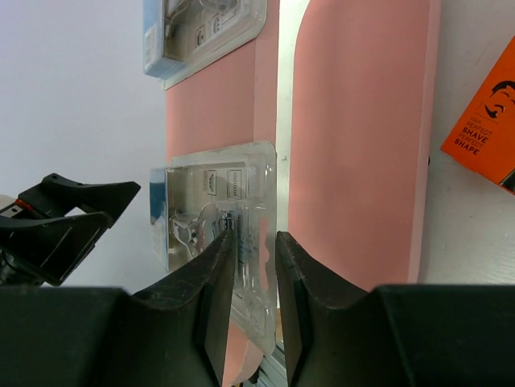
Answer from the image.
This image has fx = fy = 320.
Ignoring sideways offset, the orange Gillette blister card is ahead of the fingertips along the gripper's pointing direction by 9.4 centimetres.
The TCP must translate sideways to align with the orange Gillette blister card, by 16.7 centimetres right.
